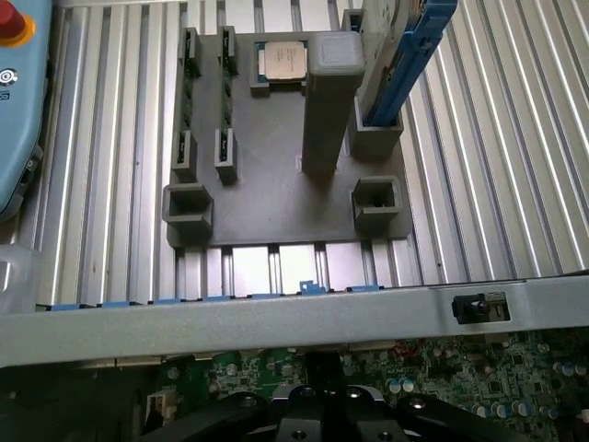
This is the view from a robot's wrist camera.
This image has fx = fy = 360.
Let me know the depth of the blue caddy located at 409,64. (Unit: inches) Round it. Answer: 9 inches
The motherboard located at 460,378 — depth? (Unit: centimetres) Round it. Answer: 26 centimetres
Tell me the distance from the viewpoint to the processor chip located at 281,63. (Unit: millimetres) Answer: 338 millimetres
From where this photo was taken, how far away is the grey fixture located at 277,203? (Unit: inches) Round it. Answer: 12 inches
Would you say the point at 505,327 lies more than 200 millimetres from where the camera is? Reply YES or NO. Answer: NO
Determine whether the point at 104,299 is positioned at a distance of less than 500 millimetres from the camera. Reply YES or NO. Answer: YES
